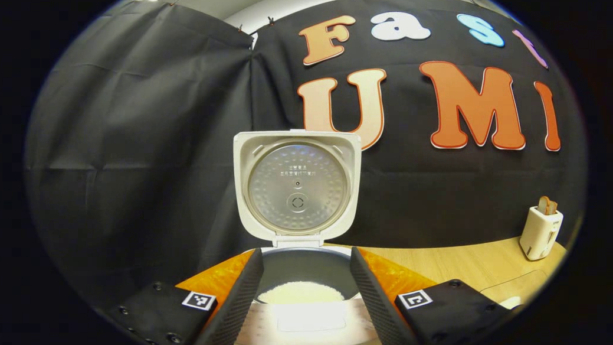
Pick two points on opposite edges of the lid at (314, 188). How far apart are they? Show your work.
Real size: about 23.8 cm
Opposite edges: (236, 188), (358, 188)
Size in the image = 358 - 236 = 122 px
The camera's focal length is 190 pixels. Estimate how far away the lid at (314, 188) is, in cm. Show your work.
Distance = focal length * real size / size in the image = 190 * 23.8 / 122 = 37.1 cm
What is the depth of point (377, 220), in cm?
58.4
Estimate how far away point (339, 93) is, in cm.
60.7
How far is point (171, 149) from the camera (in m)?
0.554
